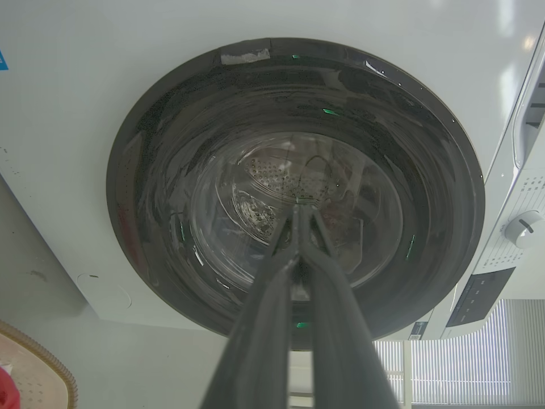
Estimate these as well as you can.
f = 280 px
Comparing the spot at pixel (65, 387) and the spot at pixel (120, 136), the more distant object is the spot at pixel (65, 387).
The segment joining the spot at pixel (483, 203) and the spot at pixel (152, 159) has a length of 408 millimeters.
Between the spot at pixel (152, 159) and the spot at pixel (483, 203), the one that comes first in depth is the spot at pixel (483, 203).
Of the two, the spot at pixel (370, 49) and the spot at pixel (45, 92), the farther is the spot at pixel (45, 92).
The spot at pixel (325, 192) is at a depth of 416 millimeters.
